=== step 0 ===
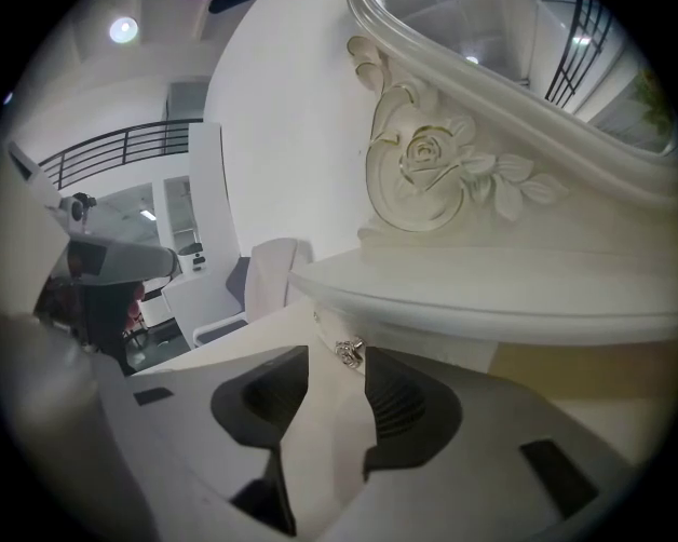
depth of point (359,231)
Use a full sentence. From where the picture was taken, point (359,231) is about 23.3 centimeters away.
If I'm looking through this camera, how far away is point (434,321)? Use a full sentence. Point (434,321) is at a depth of 6.3 centimeters.
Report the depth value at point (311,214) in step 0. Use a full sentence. The camera sees point (311,214) in step 0 at a depth of 37.3 centimeters.
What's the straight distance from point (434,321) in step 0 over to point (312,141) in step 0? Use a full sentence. The distance from point (434,321) in step 0 to point (312,141) in step 0 is 39.6 centimeters.
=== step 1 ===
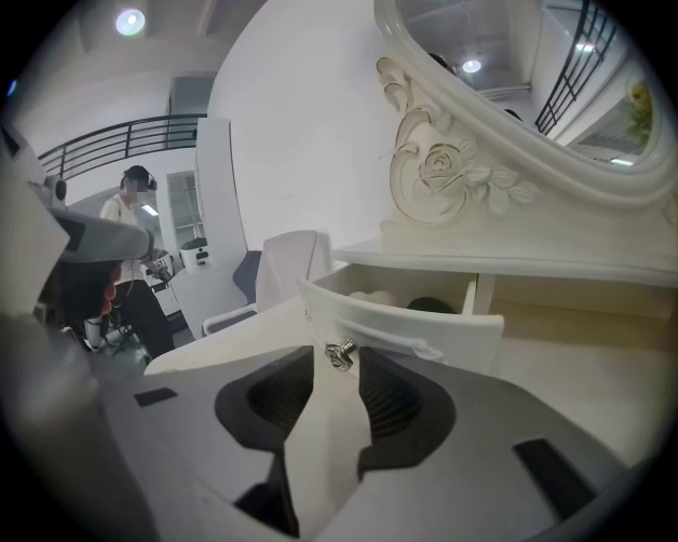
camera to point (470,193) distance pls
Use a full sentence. From the viewpoint of this photo, point (470,193) is 16.5 centimeters away.
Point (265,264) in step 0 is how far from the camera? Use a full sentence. The distance between the lens and point (265,264) in step 0 is 57.2 centimeters.
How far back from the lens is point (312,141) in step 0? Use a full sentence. Measured from the camera, point (312,141) in step 0 is 29.7 centimeters away.
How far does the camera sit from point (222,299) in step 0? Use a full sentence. The distance between the lens and point (222,299) in step 0 is 101.4 centimeters.
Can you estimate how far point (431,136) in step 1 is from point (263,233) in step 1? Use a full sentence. Point (263,233) in step 1 and point (431,136) in step 1 are 83.0 centimeters apart.
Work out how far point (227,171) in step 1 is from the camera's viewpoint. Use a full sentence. The scene depth at point (227,171) in step 1 is 94.0 centimeters.
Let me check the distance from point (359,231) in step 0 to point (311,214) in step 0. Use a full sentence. The 3D distance between point (359,231) in step 0 and point (311,214) in step 0 comes to 18.7 centimeters.
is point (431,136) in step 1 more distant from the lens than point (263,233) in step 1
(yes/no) No.
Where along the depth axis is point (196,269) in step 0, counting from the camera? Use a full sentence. The depth of point (196,269) in step 0 is 153.7 centimeters.
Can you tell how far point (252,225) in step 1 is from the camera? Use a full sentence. The depth of point (252,225) in step 1 is 90.2 centimeters.
